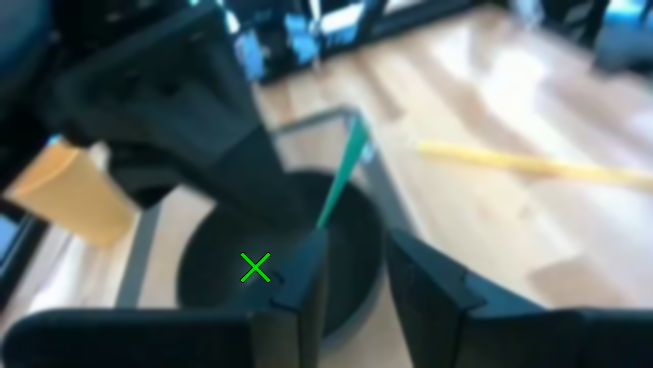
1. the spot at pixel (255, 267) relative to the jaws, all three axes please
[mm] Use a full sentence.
To touch the spot at pixel (255, 267), the robot must shift its gripper 75mm left, 108mm down and 150mm forward.
